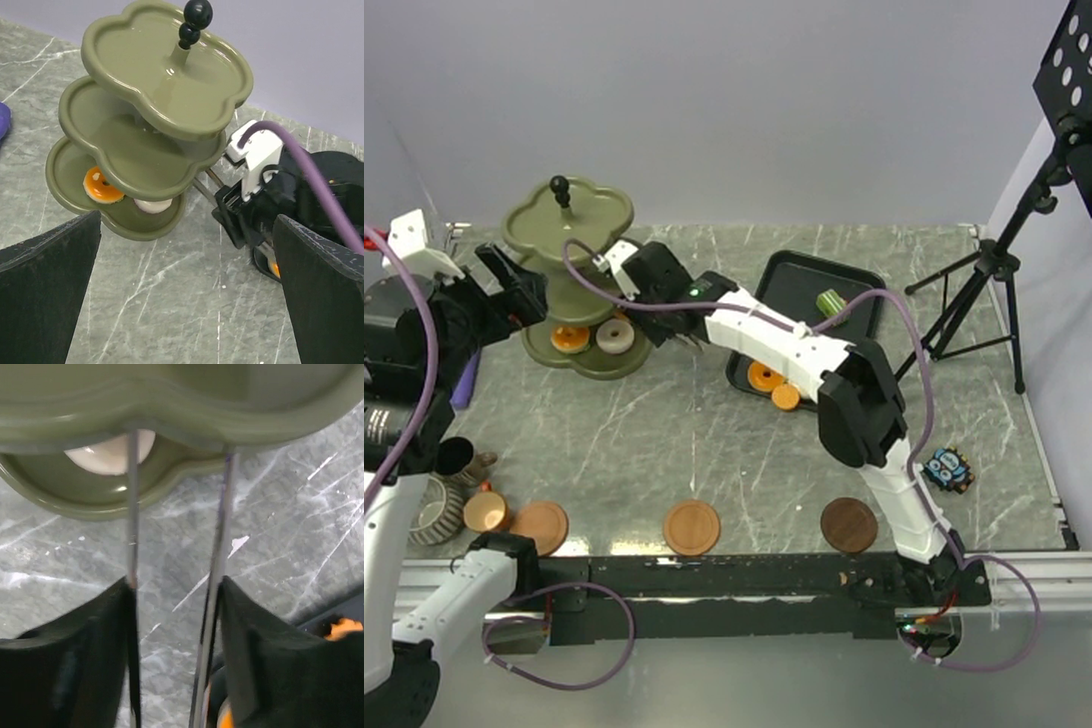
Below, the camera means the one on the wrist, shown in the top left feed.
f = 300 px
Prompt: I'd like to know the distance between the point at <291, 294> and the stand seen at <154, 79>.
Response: 27.2 centimeters

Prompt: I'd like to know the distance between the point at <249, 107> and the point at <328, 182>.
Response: 54.4 centimeters

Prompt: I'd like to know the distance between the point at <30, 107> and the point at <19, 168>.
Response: 12.1 centimeters

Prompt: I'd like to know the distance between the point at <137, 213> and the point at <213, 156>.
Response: 17.5 centimeters

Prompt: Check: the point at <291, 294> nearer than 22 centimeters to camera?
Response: yes

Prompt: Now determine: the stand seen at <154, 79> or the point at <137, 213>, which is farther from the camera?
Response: the point at <137, 213>

